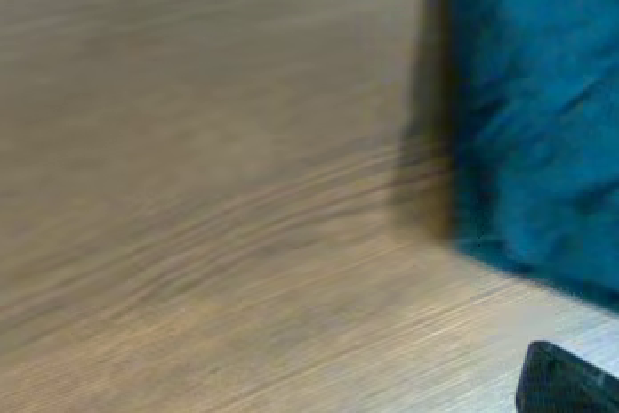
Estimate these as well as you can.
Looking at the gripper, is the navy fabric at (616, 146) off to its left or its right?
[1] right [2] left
[1]

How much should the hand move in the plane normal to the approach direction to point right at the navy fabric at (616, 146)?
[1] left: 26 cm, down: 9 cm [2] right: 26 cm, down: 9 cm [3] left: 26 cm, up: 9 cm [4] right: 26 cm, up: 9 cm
[2]

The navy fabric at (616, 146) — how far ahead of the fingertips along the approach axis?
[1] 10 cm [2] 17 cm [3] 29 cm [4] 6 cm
[3]

